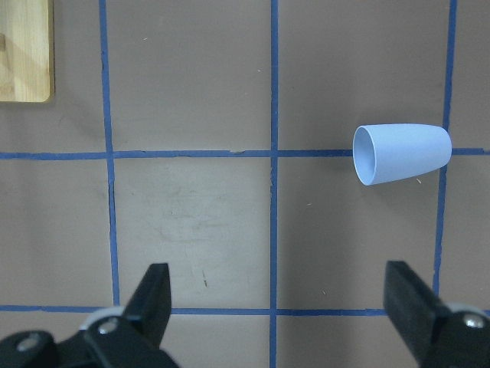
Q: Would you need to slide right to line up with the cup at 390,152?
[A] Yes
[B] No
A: [A]
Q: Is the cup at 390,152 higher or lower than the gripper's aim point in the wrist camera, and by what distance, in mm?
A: up: 17 mm
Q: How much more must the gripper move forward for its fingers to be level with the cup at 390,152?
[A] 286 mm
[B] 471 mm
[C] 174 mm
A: [A]
